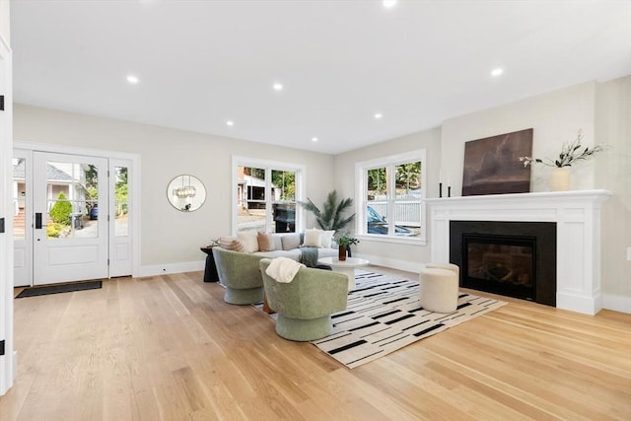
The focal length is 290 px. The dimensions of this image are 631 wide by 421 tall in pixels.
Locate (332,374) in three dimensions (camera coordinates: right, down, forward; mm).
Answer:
(125, 1183, 2121)

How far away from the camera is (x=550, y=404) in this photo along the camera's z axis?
1.81 metres

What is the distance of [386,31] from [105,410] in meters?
3.45

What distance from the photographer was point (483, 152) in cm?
450

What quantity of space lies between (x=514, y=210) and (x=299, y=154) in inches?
183

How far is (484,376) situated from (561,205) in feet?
8.71

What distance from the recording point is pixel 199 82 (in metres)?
3.63

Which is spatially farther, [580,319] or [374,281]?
[374,281]

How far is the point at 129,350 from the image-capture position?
8.21ft

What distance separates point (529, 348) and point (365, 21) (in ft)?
10.3

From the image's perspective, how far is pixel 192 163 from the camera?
5766 millimetres

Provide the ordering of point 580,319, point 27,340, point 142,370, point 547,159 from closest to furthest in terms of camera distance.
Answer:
point 142,370 < point 27,340 < point 580,319 < point 547,159

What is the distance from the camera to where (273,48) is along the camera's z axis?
2.88m

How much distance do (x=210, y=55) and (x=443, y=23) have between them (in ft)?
7.31

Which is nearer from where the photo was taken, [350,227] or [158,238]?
[158,238]

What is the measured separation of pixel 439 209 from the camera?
4953mm

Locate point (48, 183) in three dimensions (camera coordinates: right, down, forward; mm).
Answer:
(-4220, -421, 4645)

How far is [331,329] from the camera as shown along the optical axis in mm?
2824

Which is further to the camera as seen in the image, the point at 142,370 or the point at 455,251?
the point at 455,251

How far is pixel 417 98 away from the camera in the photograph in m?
4.09

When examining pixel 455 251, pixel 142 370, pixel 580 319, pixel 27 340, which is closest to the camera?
pixel 142 370

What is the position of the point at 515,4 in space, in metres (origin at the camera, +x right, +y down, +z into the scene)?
(1.55, -1.60, 2.27)

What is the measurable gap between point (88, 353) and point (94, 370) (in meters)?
0.37
